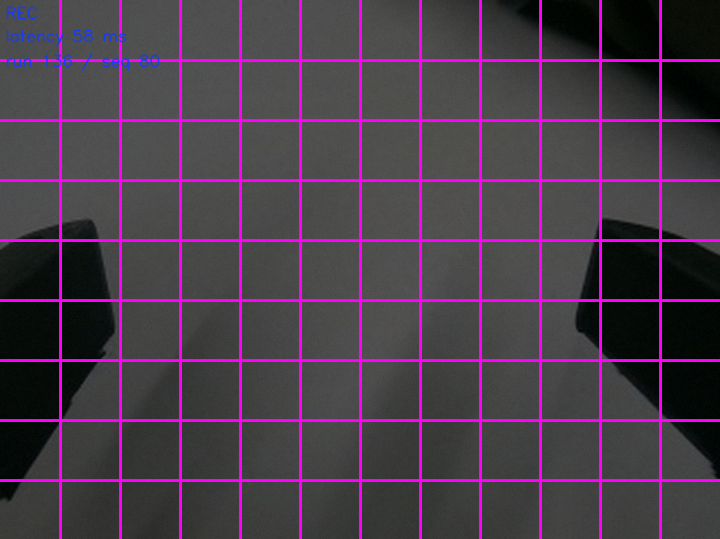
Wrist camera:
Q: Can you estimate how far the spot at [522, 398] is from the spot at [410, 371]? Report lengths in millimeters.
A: 30
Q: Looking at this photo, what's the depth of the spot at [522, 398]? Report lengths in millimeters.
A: 127
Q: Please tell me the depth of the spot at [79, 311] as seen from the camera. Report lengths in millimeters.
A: 74
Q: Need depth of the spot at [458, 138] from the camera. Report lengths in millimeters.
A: 163
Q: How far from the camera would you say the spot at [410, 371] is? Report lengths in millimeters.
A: 124
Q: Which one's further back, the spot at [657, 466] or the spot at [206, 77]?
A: spot at [206, 77]
